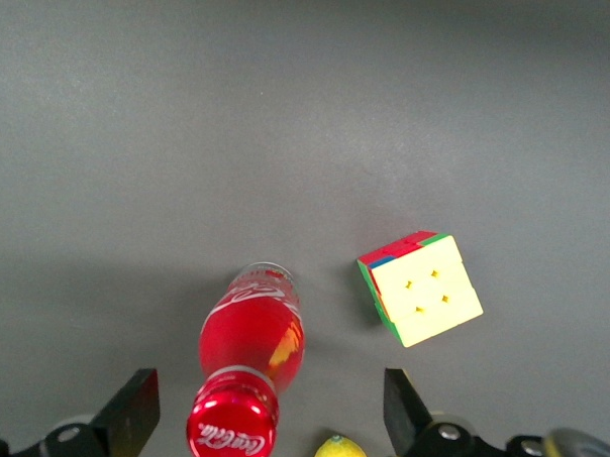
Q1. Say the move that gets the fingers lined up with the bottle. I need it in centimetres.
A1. left by 0.6, up by 1.4

